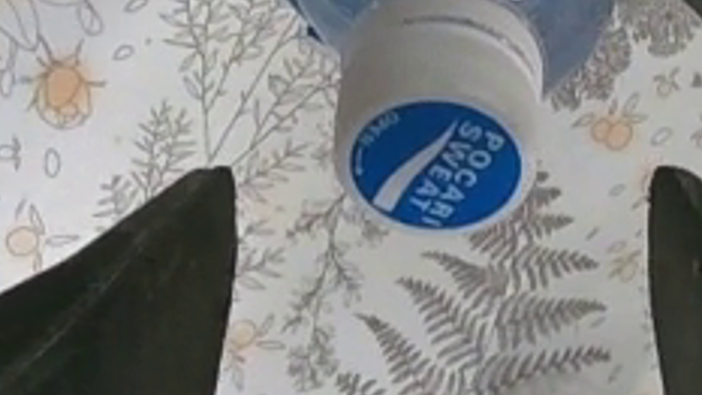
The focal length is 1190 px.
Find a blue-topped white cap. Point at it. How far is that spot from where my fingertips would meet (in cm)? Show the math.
Where the fingertips would meet: at (439, 196), depth: about 14.9 cm
Blue-topped white cap: at (438, 104), depth: about 16.2 cm
Forward = object depth - fingertip depth = 16.2 - 14.9 = 1.3 cm
Right of the fingertips: about 0.0 cm
Down from the fingertips: about -1.1 cm
Distance = sqrt(forward^2 + right^2 + down^2) = sqrt(1.3^2 + 0.0^2 + (-1.1)^2) = 1.7 cm
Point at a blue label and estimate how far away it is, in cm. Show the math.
Position in the image: (432, 164)
Opposite edges: (351, 167), (522, 167)
Size in pixels = 522 - 351 = 171 px
Real size: about 2.5 cm
Depth = focal length * real size / size in pixels = 1190 * 2.5 / 171 = 17.4 cm
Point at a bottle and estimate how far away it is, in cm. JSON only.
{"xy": [453, 22], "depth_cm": 17.3}
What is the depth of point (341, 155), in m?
0.170
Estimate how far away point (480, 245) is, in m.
0.418
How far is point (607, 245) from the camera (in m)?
0.438
